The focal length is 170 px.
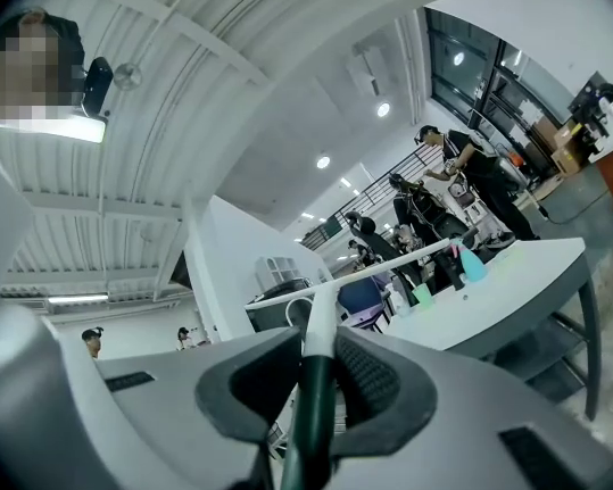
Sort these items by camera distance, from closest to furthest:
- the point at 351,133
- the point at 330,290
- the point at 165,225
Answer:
the point at 330,290
the point at 165,225
the point at 351,133

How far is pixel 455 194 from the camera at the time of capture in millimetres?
2157

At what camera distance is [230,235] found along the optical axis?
123.64 inches

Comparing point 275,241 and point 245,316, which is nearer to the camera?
point 245,316

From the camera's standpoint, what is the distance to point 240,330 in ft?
4.471

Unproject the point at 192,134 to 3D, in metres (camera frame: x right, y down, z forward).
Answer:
(-1.139, -1.081, 1.379)

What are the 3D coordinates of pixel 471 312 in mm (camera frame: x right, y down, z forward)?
(493, 204, 365)

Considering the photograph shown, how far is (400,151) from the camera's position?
5297mm

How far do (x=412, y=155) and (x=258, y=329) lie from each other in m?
6.788

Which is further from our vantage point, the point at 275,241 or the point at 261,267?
the point at 275,241

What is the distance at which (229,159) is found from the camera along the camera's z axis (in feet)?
5.253

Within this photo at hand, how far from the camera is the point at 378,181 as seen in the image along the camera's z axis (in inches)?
231.88

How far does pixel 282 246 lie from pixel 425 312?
386.0cm

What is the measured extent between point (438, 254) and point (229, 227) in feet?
11.049

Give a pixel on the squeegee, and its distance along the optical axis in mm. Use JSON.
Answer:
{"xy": [320, 314], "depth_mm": 121}

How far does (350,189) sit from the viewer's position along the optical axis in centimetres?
650.3

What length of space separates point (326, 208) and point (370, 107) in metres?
4.067

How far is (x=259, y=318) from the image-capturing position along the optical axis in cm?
150.1
